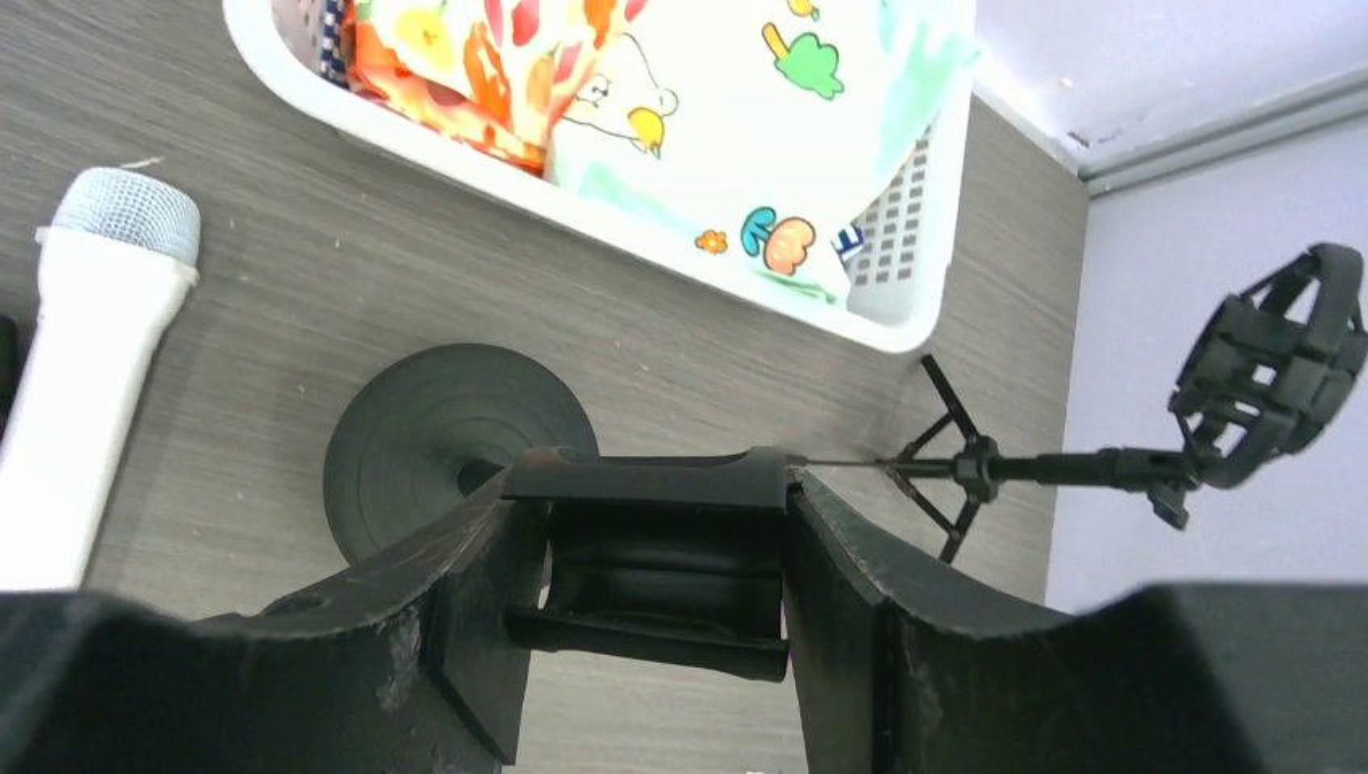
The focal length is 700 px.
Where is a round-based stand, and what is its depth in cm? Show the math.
Location: (468, 403)
Edges: (324, 485), (558, 380)
Size in the image = √((558 - 324)² + (485 - 380)²) = 256 px
Physical size ≈ 10.2 cm
Distance = focal length · physical size / size in the image = 700 · 10.2 / 256 = 27.9 cm
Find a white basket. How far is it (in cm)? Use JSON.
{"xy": [899, 266], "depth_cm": 39.9}
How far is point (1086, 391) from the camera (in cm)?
64.2
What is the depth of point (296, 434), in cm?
31.5
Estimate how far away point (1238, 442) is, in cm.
25.0
